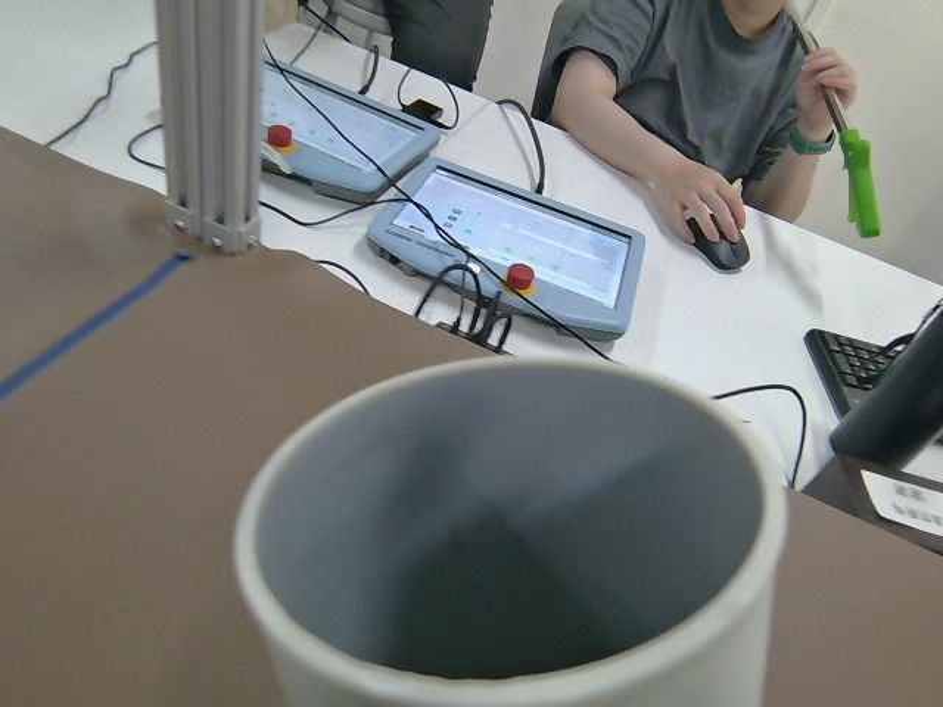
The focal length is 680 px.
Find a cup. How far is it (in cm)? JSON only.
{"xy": [486, 530], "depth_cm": 15.3}
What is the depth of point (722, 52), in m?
1.156
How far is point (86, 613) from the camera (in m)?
0.321
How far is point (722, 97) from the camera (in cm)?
119.1
